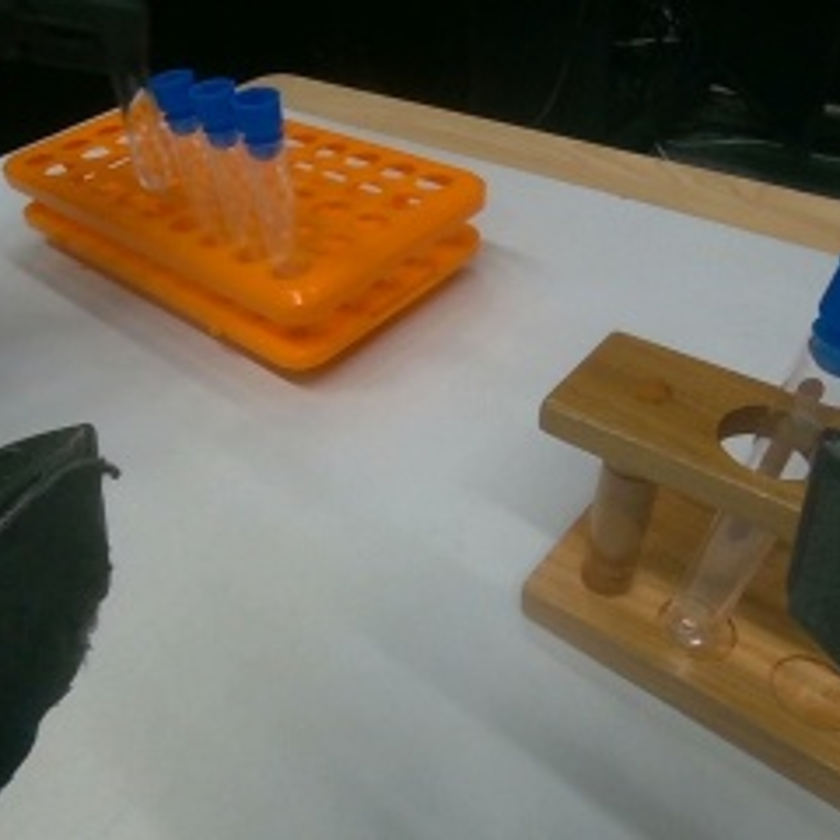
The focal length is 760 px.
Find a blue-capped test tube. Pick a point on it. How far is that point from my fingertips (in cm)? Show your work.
Where the fingertips would meet: at (429, 463), depth ≈ 11.2 cm
Blue-capped test tube: at (260, 103), depth ≈ 24.6 cm
Forward = object depth - fingertip depth = 24.6 - 11.2 = 13.4 cm
Right of the fingertips ≈ -4.4 cm
Down from the fingertips ≈ -10.9 cm
Straight-line distance = sqrt(forward^2 + right^2 + down^2) = sqrt(13.4^2 + (-4.4)^2 + (-10.9)^2) = 17.8 cm
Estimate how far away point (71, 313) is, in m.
0.379
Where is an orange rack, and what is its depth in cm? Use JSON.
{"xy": [390, 201], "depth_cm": 33.6}
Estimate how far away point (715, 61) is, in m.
1.886
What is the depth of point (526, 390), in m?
0.304
